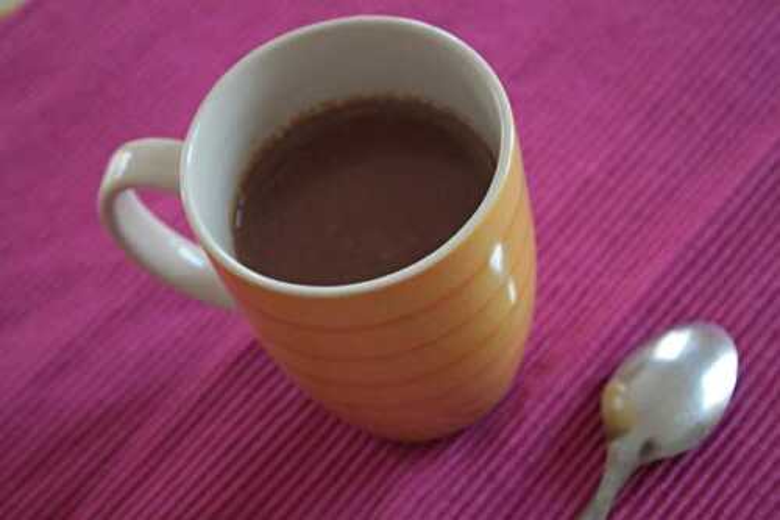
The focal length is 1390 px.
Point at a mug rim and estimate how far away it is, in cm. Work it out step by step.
Location: (392, 275)
Edge pixels: (195, 231), (507, 103)
Span in the image = √((507 - 195)² + (231 - 103)²) = 337 px
True span ≈ 7.8 cm
Depth = focal length · true span / span in the image = 1390 · 7.8 / 337 = 32.2 cm
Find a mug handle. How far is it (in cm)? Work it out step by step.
Location: (148, 227)
Edge pixels: (119, 149), (206, 302)
Span in the image = √((206 - 119)² + (302 - 149)²) = 176 px
True span ≈ 4.6 cm
Depth = focal length · true span / span in the image = 1390 · 4.6 / 176 = 36.3 cm
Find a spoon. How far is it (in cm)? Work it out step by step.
Location: (663, 403)
Edge pixels: (581, 519), (719, 327)
Span in the image = √((719 - 581)² + (519 - 327)²) = 236 px
True span ≈ 6.3 cm
Depth = focal length · true span / span in the image = 1390 · 6.3 / 236 = 37.1 cm
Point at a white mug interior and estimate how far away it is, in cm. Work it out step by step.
Location: (317, 83)
Edge pixels: (183, 158), (476, 55)
Span in the image = √((476 - 183)² + (158 - 55)²) = 311 px
True span ≈ 8.0 cm
Depth = focal length · true span / span in the image = 1390 · 8.0 / 311 = 35.8 cm
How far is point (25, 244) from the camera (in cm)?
44.2
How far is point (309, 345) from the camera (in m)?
0.332
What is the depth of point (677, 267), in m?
0.396
